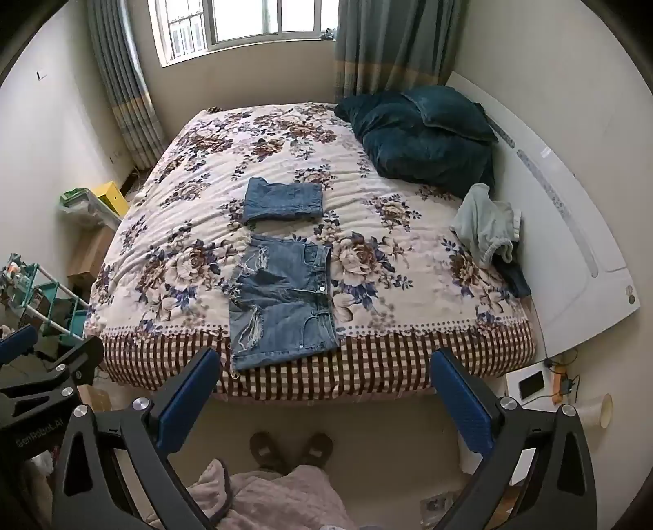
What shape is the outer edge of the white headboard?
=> The outer edge of the headboard is curved like an arc.
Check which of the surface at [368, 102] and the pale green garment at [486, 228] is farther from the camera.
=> the surface at [368, 102]
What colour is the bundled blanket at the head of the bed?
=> Dark teal
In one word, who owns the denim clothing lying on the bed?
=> Unknown
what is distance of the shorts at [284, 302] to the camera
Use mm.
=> about 754 mm
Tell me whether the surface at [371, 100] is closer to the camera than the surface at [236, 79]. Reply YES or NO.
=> YES
